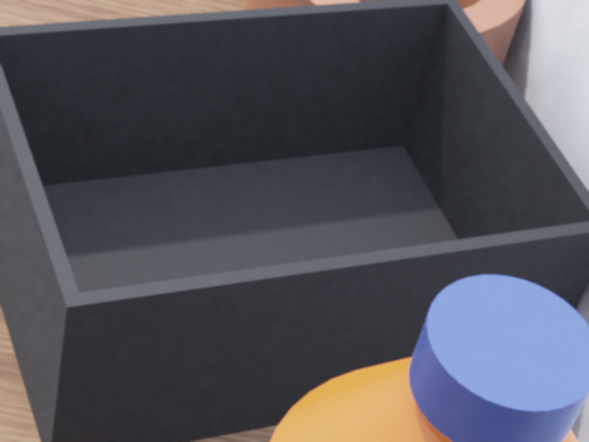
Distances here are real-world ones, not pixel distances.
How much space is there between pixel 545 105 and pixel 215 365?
17.2cm

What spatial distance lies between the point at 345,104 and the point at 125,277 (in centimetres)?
10.1

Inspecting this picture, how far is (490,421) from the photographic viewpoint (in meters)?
0.235

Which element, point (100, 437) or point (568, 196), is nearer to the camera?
point (100, 437)

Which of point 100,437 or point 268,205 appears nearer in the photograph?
point 100,437

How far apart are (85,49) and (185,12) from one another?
127 millimetres

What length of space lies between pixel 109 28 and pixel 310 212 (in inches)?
3.83

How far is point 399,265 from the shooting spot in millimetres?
390

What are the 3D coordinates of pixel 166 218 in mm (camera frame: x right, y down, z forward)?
(-42, -1, 474)

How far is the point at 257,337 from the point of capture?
39.1cm

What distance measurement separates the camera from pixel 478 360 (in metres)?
0.239

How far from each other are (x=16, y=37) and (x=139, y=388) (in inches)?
4.48

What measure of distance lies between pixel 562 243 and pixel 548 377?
0.576ft

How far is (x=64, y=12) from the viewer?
1.795 ft

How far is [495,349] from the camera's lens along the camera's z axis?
0.241 metres

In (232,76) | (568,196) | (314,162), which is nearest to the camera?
(568,196)

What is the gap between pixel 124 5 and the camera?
21.92 inches

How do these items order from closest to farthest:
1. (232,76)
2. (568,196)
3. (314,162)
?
(568,196) < (232,76) < (314,162)

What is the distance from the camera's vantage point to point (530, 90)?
0.520 m

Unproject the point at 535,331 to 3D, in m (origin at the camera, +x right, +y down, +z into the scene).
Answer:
(0.041, 0.019, 0.246)

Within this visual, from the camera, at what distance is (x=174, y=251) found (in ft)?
1.521

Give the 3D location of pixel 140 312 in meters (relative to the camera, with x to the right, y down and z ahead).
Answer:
(-0.039, 0.023, 0.366)
